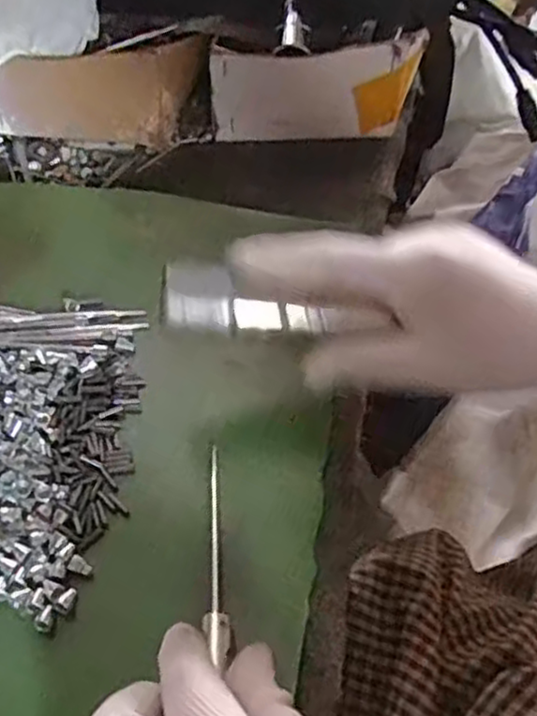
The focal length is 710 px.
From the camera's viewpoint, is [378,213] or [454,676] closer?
[454,676]

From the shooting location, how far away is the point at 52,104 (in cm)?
45.8

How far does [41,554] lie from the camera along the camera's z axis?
300mm

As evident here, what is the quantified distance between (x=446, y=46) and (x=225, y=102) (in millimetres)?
153

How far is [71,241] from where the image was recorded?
1.370 ft

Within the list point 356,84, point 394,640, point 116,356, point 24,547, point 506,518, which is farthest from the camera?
point 506,518

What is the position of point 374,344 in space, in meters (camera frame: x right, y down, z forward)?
(0.046, -0.006, 0.316)

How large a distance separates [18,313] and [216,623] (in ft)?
0.679

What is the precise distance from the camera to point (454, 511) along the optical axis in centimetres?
65.0

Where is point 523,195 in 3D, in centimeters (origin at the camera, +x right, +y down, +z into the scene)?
(20.1, -12.8, 58.4)

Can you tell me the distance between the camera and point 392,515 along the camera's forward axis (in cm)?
64.1

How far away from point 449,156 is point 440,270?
641 millimetres

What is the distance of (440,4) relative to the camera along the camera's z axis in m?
0.456

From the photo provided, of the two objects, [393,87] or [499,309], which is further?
[393,87]

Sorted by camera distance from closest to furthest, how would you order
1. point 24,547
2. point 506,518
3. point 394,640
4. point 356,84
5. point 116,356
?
point 24,547 < point 116,356 < point 394,640 < point 356,84 < point 506,518

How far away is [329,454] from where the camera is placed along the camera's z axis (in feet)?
1.107

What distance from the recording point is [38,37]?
1.401 feet

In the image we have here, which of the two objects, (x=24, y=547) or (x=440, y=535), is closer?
(x=24, y=547)

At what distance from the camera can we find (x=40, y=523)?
0.308 metres

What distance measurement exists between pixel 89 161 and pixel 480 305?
0.292 m

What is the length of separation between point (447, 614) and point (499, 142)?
17.68 inches

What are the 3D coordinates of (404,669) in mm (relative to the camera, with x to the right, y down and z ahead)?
(75, 172, 396)

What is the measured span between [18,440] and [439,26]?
1.207 ft
